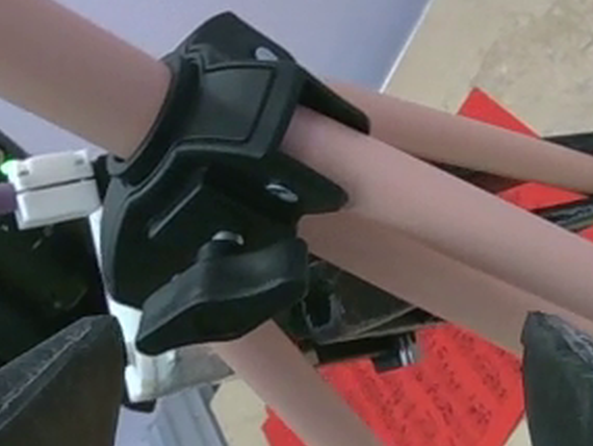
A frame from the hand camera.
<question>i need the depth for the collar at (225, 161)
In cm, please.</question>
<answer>The collar at (225, 161) sits about 15.6 centimeters away.</answer>
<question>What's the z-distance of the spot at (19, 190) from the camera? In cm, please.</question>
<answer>The camera is 21.0 centimeters from the spot at (19, 190).</answer>
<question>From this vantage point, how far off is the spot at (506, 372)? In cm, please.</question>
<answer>Estimated at 51.0 centimeters.</answer>
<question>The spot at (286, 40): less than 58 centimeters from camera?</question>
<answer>no</answer>
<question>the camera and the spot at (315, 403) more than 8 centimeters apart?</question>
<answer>yes</answer>
